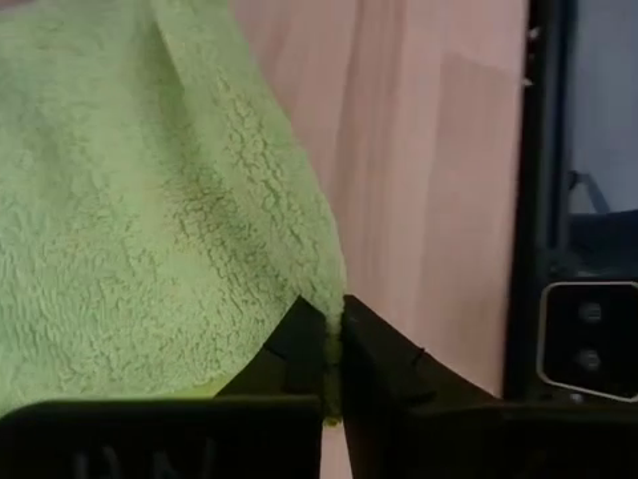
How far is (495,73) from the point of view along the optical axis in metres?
0.219

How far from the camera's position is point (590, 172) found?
22.9cm

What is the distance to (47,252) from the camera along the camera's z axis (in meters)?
0.139

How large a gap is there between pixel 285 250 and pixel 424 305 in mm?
106

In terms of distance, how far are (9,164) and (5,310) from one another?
0.049 meters

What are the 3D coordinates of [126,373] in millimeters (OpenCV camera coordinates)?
(-65, 45, 141)

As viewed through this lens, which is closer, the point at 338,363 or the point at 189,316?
the point at 338,363

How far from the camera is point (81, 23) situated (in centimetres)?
15.2

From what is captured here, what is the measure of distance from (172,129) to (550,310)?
0.558 ft

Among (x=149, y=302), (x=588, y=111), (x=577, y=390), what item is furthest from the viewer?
(x=588, y=111)

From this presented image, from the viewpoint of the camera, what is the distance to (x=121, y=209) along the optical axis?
5.78 inches

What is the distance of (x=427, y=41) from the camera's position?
20.9 cm

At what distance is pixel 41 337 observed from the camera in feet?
0.444

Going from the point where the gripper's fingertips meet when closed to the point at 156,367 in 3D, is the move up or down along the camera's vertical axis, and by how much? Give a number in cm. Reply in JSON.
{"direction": "down", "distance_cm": 2.4}

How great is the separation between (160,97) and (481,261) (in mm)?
153

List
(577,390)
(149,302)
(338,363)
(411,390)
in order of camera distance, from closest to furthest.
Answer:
1. (411,390)
2. (338,363)
3. (149,302)
4. (577,390)

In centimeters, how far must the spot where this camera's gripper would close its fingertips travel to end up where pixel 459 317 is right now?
10.2

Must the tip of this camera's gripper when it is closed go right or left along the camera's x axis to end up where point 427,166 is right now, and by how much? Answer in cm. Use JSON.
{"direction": "right", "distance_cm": 4.5}

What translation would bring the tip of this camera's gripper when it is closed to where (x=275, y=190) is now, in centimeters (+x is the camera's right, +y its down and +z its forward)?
(-1.4, -3.1, -0.9)

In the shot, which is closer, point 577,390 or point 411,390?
point 411,390

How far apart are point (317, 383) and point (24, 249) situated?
12.4 cm

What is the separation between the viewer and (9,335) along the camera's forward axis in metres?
0.133

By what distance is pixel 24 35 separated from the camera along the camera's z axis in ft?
0.482

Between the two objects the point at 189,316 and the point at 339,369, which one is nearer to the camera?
the point at 339,369

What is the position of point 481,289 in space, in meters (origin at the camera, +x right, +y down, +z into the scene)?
(0.074, 0.023, 0.199)

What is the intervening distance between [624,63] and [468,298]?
17.3cm

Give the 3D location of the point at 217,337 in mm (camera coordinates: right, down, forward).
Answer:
(-35, 34, 147)
